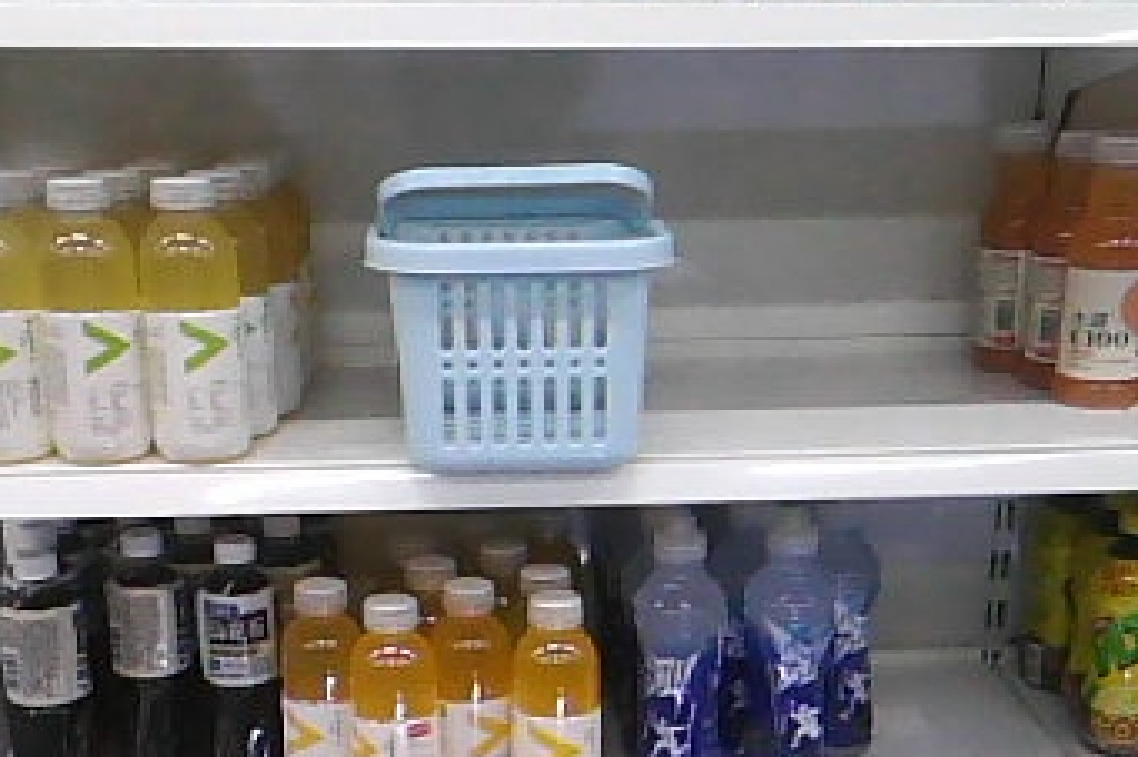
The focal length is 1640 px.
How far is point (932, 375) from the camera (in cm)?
130.1
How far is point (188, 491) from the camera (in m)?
1.110
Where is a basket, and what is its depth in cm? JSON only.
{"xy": [518, 268], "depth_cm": 102.8}
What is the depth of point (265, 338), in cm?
110.1
